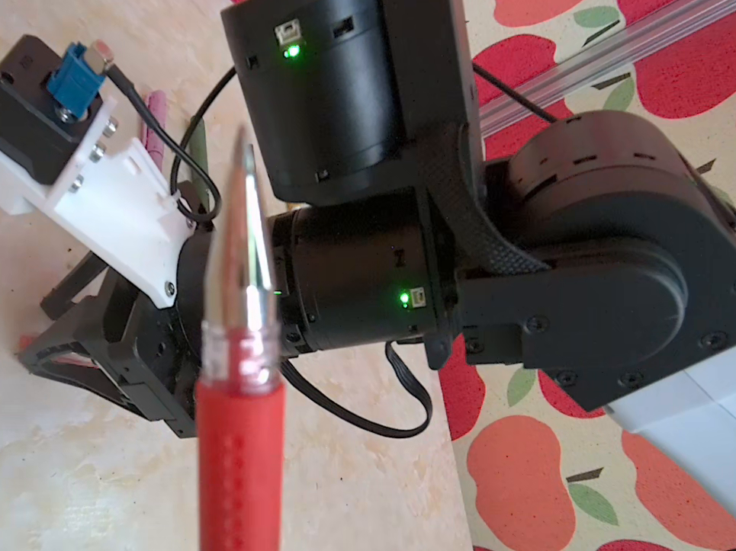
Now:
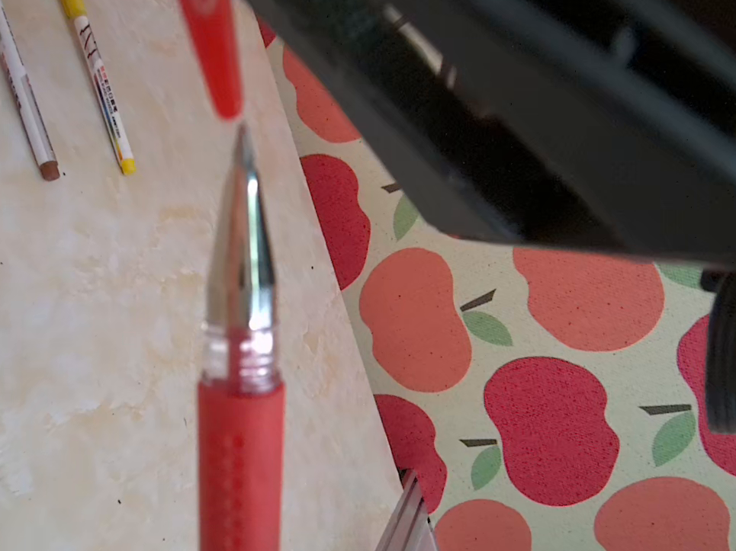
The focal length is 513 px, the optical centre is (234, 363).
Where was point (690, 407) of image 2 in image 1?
out of view
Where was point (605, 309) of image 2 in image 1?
[717, 508]
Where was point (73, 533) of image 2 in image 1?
hidden
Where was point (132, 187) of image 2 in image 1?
hidden
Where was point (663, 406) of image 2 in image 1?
out of view
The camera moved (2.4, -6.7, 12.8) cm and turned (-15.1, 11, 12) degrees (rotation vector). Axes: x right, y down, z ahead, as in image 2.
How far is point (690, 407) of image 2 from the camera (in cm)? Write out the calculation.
Match in image 1: out of view, so can't triangulate
Estimated depth ≈ 57.9 cm
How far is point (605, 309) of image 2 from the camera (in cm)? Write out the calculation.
Match in image 1: (717, 508)
Lens distortion: small, but non-square pixels can throw off triangulation
Estimated depth ≈ 59.7 cm
